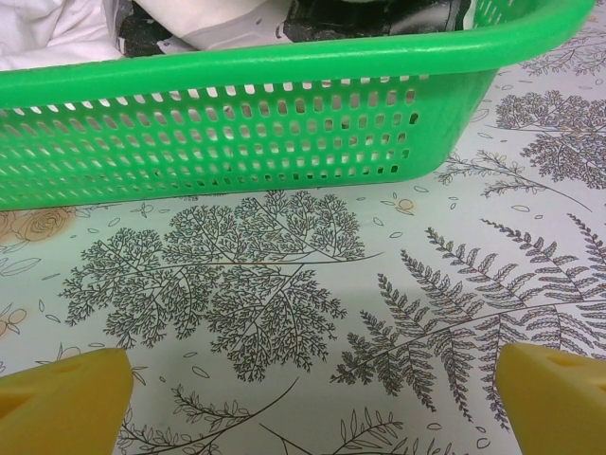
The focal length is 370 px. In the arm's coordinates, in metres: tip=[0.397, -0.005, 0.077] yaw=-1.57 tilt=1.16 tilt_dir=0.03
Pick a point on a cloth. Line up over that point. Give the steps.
Cloth: pixel (43, 32)
Spot straight below the gripper: (326, 421)
Error right in the picture ~ -0.187 m
Error up in the picture ~ 0.240 m
Picture right, in the arm's axes = (cos(yaw), sin(yaw)) = (cos(-1.57), sin(-1.57)) = (0.001, -1.000)
Picture up, in the arm's axes = (-sin(yaw), cos(yaw)) = (1.000, 0.001)
Move = error right * picture right + error up * picture up = -0.187 * (0.001, -1.000) + 0.240 * (1.000, 0.001) = (0.240, 0.187) m
Goal = tip + move = (0.397, -0.005) + (0.240, 0.187) = (0.637, 0.182) m
Length of the move = sqrt(0.240**2 + 0.187**2) = 0.304 m
Already lined up (within 0.02 m)? 0.304 >= 0.02, so no
